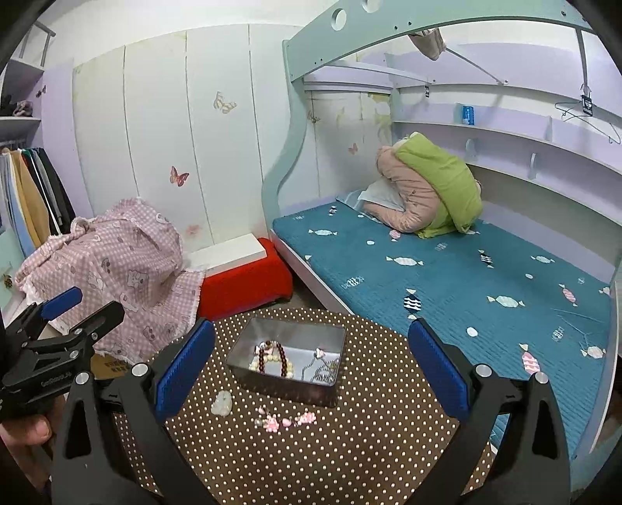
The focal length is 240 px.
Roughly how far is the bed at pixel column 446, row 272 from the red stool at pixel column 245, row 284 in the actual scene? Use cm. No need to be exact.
Just about 104 centimeters.
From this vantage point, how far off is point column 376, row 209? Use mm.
1409 millimeters.
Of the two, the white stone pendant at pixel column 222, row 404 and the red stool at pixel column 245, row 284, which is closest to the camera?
Pretty sure it's the white stone pendant.
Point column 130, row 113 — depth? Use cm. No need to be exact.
About 91 centimeters from the camera.
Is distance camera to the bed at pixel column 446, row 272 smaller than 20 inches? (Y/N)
N
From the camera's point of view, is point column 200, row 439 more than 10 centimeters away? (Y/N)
Y
